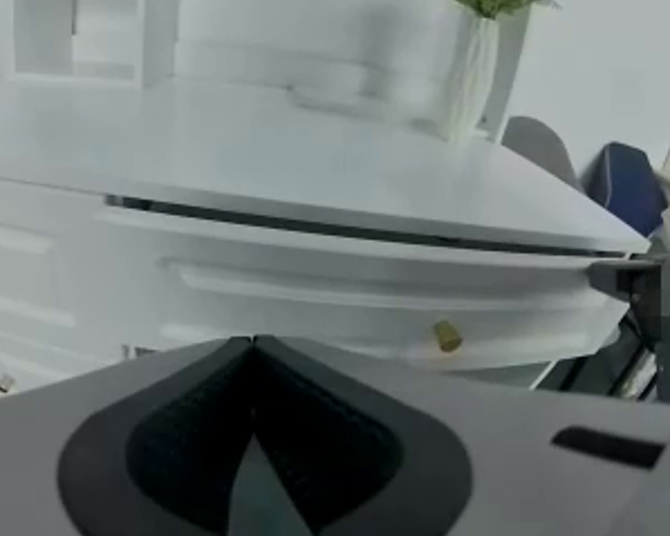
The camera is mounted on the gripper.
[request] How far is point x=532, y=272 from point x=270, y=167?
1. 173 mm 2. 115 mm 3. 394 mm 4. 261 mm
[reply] 4
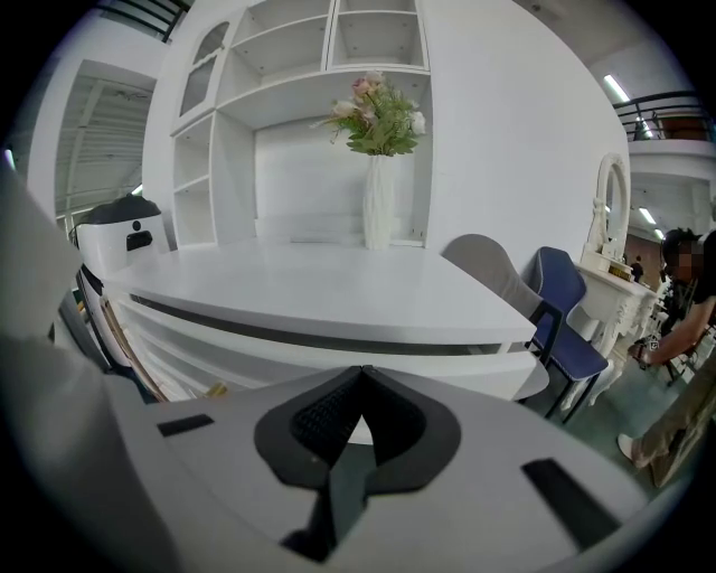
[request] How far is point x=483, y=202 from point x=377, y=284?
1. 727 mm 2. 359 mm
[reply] 1
